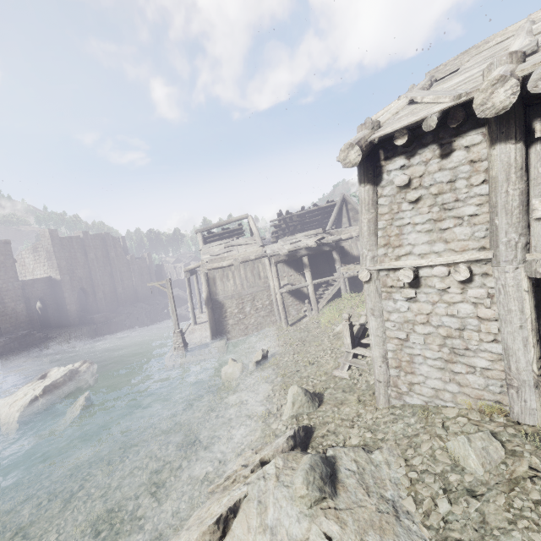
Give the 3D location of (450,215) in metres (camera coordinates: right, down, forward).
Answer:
(3.62, -1.10, 5.45)

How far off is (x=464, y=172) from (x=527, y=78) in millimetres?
5428

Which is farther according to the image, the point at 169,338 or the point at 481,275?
the point at 169,338

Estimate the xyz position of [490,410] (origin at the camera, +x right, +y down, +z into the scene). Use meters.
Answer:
(4.33, 2.75, 5.32)

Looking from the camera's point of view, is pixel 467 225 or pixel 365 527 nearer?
pixel 365 527

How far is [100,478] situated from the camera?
8.48 metres

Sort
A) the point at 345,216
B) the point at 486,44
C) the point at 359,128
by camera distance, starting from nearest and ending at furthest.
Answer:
the point at 359,128 < the point at 486,44 < the point at 345,216

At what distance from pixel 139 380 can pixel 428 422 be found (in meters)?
16.3

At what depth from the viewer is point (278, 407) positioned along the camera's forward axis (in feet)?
30.0

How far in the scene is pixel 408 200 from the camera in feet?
19.4

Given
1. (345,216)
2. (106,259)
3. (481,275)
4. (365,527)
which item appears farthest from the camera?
(106,259)

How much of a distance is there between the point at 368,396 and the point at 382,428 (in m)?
1.39

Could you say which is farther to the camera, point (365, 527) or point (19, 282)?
point (19, 282)

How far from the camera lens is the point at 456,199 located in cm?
534

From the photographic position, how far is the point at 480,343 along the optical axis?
17.4 feet

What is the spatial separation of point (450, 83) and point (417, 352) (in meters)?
6.53

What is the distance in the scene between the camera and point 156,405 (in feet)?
41.8

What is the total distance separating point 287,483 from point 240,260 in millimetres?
16362

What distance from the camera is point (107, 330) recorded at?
34.1 metres

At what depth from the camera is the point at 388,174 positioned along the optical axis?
6246mm

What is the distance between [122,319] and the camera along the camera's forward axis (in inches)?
1556

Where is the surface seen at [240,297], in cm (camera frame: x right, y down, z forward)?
(-229, 203, 2064)

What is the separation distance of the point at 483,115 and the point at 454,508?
6.10 meters
